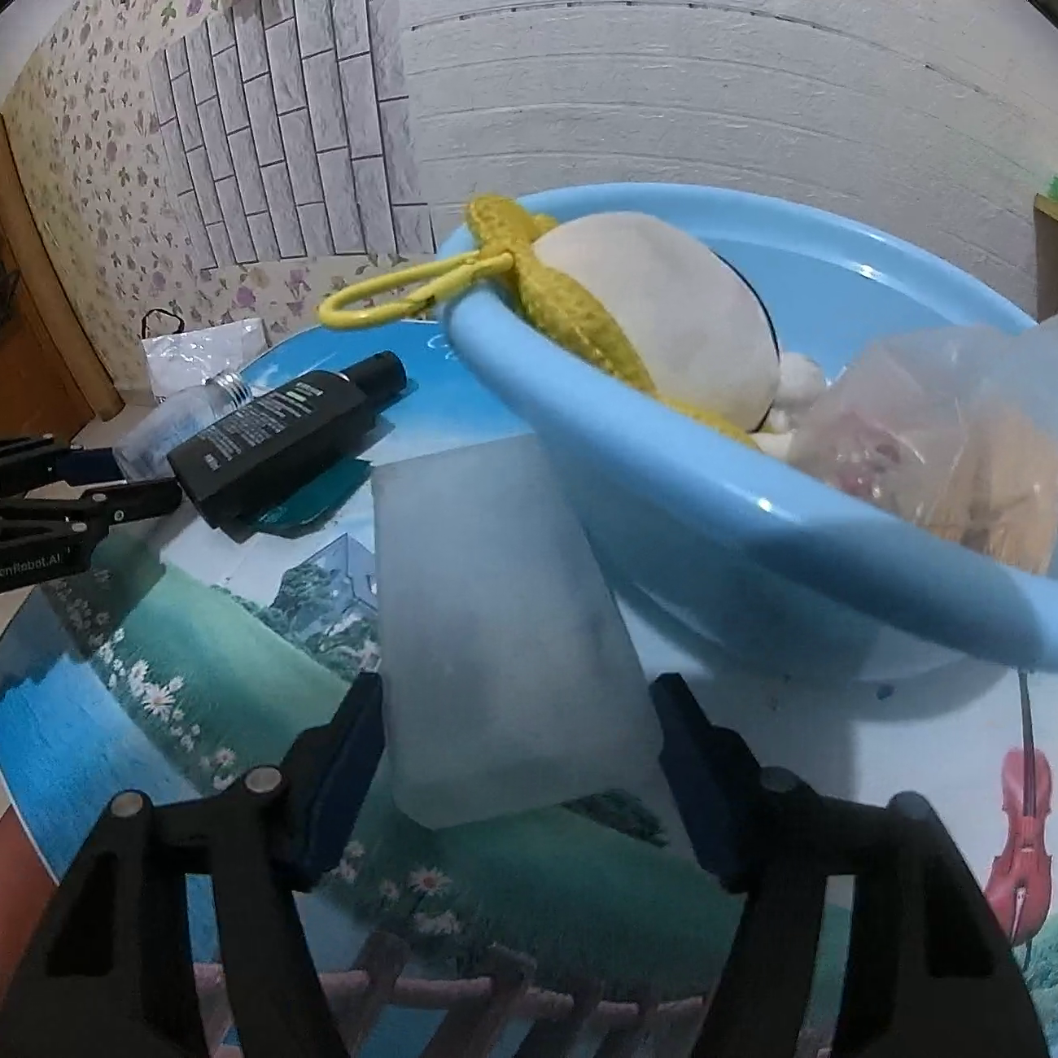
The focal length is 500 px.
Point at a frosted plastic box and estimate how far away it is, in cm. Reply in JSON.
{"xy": [502, 627], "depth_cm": 11.7}
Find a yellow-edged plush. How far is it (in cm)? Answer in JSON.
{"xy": [657, 326], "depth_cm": 9.8}
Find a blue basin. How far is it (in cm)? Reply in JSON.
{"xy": [811, 562], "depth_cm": 4.9}
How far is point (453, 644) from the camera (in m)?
0.12
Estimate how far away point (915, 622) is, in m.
0.04
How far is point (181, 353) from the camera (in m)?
0.90
